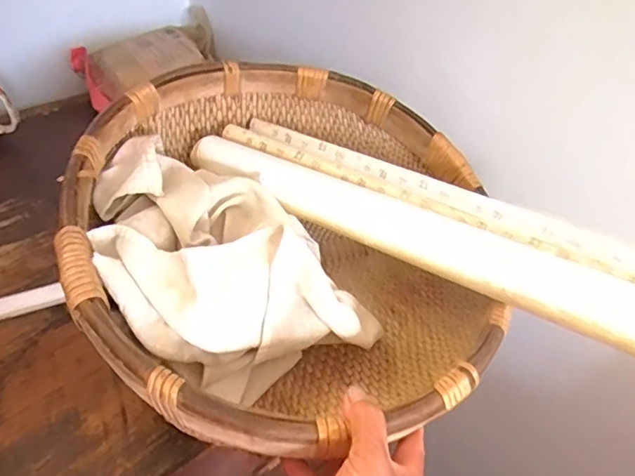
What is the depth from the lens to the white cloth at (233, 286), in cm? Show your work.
Edge pixels: (118, 149), (289, 370)
True span across the view: about 25.3 cm
Apparent span = sqrt((289 - 118)^2 + (370 - 149)^2) = 279 px
Focal length: about 530 px
Depth = focal length * true span / apparent span = 530 * 25.3 / 279 = 48.1 cm
